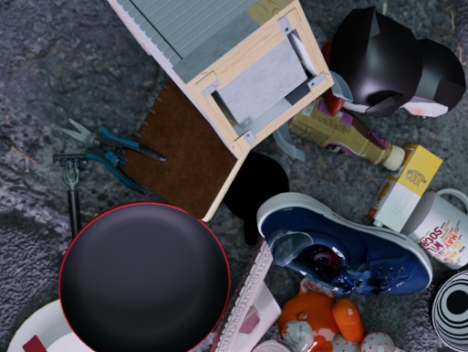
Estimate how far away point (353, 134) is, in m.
1.095
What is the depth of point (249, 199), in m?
1.050
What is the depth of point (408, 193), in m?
1.137
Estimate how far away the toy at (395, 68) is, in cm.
108.8
